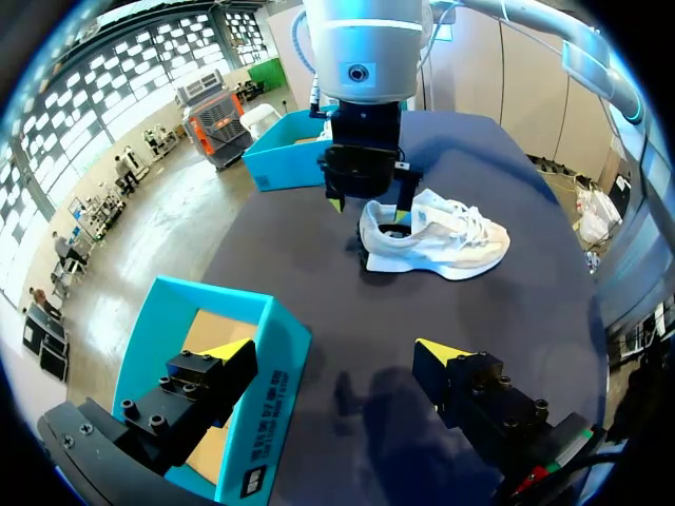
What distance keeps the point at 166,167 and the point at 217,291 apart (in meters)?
6.977

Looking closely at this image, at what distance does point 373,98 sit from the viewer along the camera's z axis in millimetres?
146

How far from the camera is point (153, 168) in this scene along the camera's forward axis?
5395 millimetres

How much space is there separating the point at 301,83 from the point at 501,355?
2.863 meters

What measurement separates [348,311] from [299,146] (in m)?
0.414

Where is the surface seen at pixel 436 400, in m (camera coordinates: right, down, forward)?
(0.045, 0.064, 0.079)

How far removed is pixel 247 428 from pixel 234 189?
2727mm

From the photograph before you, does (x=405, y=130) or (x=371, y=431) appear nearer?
(x=371, y=431)

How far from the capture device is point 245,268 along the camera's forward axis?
1.592ft

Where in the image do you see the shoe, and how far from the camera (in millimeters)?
(435, 237), 314 millimeters

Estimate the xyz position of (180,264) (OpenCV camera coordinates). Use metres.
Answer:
(-1.558, 0.057, 1.859)

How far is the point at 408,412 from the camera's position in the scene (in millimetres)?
252

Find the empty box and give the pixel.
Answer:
(269, 348)

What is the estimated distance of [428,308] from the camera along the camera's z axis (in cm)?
34.1

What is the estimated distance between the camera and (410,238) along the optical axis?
0.323 meters

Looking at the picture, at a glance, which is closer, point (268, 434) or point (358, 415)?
point (268, 434)

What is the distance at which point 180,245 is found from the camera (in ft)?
6.781

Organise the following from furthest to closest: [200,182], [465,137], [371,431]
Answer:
[200,182]
[465,137]
[371,431]

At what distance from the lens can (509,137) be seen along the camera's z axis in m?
0.621
